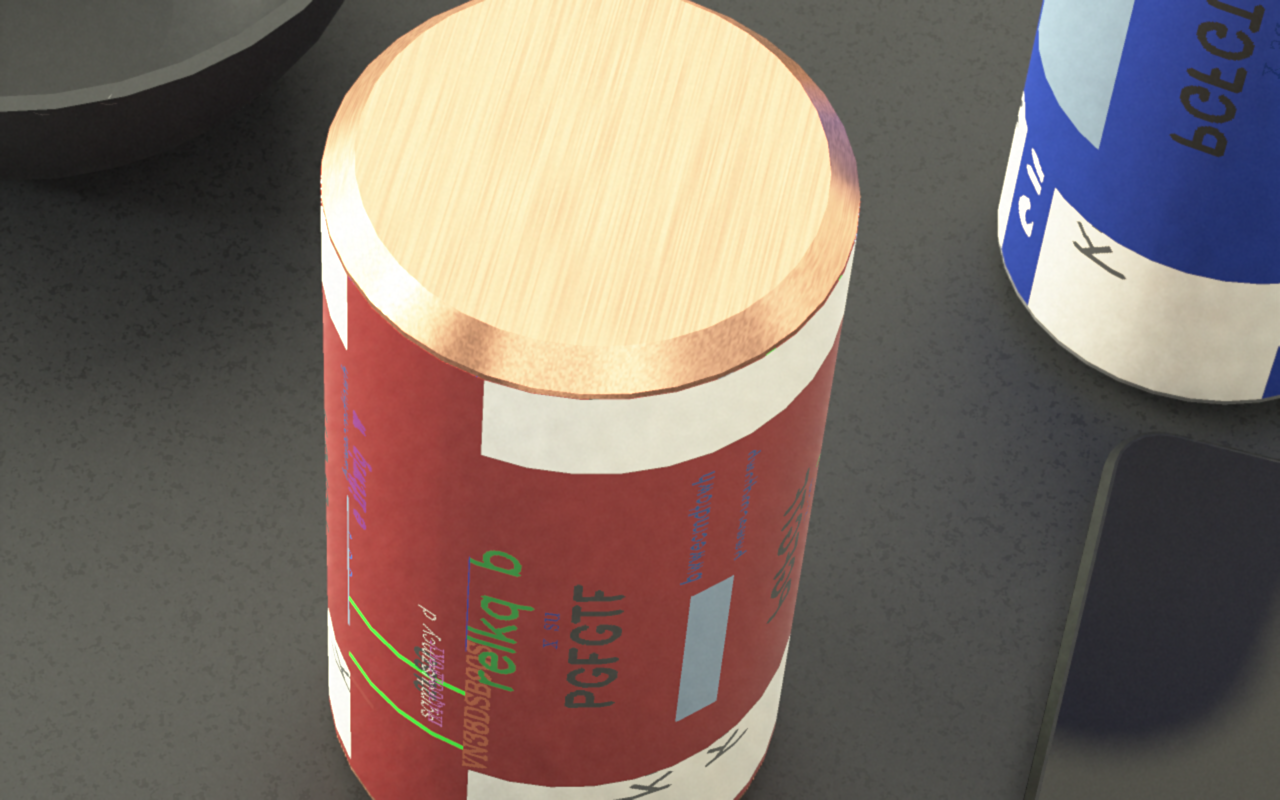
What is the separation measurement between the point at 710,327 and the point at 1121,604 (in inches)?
5.50

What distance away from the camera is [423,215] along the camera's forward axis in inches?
17.09

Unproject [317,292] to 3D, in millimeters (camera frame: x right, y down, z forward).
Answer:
(-52, -17, 582)

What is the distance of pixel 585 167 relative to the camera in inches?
17.33

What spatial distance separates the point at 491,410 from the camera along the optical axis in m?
0.43

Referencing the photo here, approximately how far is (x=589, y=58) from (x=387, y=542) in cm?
6.8

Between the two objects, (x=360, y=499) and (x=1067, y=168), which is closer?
(x=360, y=499)

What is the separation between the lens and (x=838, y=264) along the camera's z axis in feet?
1.44

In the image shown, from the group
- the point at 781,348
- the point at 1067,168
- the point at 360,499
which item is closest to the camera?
the point at 781,348

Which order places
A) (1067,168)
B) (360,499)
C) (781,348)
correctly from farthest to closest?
(1067,168) > (360,499) > (781,348)

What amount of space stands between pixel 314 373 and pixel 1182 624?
0.14 meters

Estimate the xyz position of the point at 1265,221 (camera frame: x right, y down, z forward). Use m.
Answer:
(0.093, -0.026, 0.538)

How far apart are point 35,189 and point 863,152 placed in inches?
5.39

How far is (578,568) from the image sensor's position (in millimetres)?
453

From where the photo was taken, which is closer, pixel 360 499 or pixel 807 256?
pixel 807 256

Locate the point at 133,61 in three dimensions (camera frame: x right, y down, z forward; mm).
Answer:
(-84, -56, 604)

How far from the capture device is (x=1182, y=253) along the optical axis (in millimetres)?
547

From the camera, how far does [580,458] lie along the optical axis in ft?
1.43

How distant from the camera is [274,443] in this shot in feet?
1.85

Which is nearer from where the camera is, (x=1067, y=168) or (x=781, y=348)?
(x=781, y=348)

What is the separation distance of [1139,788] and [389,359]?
149 millimetres

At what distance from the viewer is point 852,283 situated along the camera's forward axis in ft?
1.94

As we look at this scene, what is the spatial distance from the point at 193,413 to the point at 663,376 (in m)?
0.16
